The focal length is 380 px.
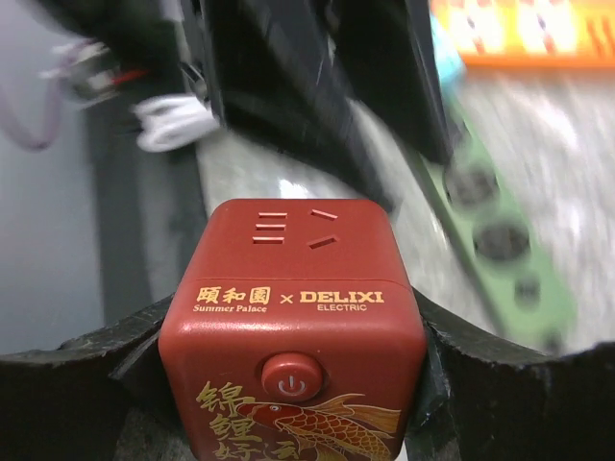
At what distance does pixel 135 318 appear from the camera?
0.09 m

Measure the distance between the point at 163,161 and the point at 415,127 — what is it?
290mm

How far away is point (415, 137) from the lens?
16.1cm

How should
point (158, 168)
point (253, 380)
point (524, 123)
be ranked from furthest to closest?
point (158, 168) > point (524, 123) > point (253, 380)

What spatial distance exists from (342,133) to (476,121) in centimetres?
22.8

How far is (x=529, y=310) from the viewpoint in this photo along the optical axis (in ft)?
0.83

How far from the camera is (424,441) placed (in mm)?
83

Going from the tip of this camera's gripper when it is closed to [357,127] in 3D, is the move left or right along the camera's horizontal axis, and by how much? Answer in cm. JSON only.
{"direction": "right", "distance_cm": 2.0}

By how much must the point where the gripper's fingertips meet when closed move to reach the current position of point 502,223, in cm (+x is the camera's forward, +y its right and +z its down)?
(11.6, 13.8, -2.2)

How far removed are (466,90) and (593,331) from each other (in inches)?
8.23

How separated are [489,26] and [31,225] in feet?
1.57

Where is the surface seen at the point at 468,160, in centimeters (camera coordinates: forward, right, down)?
(27.9, 11.4, -5.0)

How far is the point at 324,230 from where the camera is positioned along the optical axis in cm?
10.4

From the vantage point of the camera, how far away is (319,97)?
0.397 ft

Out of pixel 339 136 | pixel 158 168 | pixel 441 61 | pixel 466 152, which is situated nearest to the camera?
pixel 339 136

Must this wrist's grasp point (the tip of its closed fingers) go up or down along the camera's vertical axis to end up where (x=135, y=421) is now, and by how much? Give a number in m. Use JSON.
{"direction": "down", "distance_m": 0.020}

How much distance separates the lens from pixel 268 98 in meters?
0.14

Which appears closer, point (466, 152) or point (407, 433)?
point (407, 433)

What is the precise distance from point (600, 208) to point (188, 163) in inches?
13.76

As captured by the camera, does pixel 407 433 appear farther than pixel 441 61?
No

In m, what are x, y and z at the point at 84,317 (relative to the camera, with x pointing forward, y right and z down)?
(0.364, -0.224, 0.087)

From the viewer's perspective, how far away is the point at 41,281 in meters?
0.38

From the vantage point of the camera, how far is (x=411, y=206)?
1.023 feet

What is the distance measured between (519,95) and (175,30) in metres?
0.35

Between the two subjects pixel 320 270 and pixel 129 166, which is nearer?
pixel 320 270

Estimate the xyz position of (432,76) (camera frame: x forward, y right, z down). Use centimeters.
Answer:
(14.2, 4.5, -5.7)

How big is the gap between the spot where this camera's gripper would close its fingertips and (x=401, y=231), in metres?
0.18
